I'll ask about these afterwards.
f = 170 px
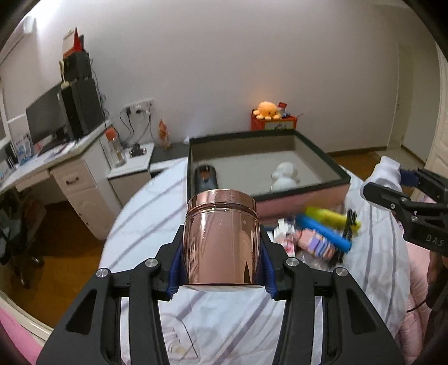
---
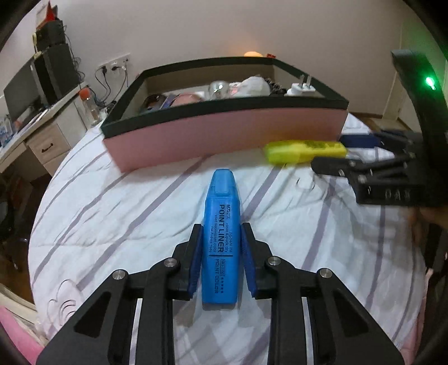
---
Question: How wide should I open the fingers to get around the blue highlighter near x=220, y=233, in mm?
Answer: 23 millimeters.

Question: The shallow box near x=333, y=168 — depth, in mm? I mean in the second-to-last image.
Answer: 287 millimeters.

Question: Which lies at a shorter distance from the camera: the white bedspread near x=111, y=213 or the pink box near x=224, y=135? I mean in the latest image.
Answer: The white bedspread.

